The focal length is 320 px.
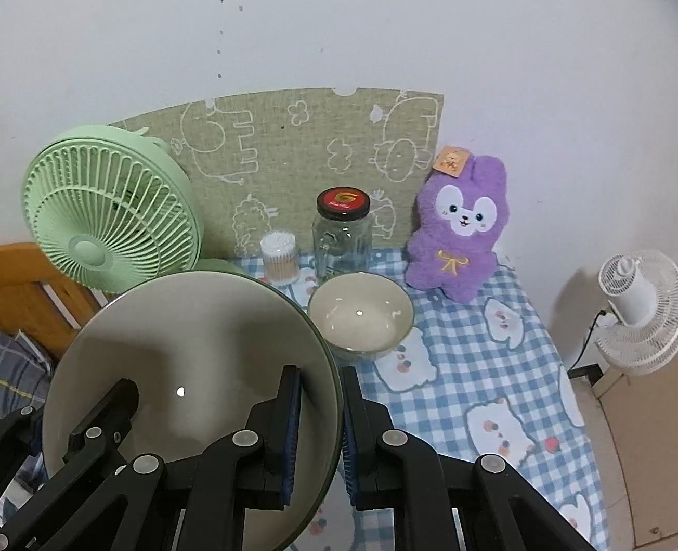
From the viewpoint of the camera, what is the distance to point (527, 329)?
41.5 cm

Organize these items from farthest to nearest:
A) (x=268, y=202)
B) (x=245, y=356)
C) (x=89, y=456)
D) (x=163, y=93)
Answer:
(x=268, y=202) → (x=163, y=93) → (x=245, y=356) → (x=89, y=456)

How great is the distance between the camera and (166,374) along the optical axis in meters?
0.136

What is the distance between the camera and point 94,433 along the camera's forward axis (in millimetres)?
82

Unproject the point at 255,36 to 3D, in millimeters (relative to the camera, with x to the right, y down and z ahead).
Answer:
(-96, -300, 308)

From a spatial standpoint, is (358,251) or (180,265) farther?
(358,251)

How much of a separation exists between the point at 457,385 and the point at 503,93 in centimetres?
41.5

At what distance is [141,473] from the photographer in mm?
54

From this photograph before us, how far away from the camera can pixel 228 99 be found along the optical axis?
0.363m

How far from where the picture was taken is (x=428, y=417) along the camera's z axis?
0.337 meters

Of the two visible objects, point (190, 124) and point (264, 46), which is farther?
point (190, 124)

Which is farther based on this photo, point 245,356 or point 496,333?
point 496,333

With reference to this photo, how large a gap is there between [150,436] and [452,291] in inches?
16.91

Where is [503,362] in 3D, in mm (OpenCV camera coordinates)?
(228, 115, 390)

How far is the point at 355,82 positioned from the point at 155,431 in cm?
42.4

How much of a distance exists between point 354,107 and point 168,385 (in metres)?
0.393

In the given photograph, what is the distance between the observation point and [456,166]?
16.26 inches

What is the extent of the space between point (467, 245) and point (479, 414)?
0.222 meters

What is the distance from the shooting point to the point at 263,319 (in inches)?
5.06

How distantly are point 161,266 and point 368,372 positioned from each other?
0.268 meters

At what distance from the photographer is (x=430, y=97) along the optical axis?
1.252 ft

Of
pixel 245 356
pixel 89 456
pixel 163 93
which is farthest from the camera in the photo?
pixel 163 93

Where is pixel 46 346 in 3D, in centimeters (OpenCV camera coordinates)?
(-86.0, 19.6, 63.2)
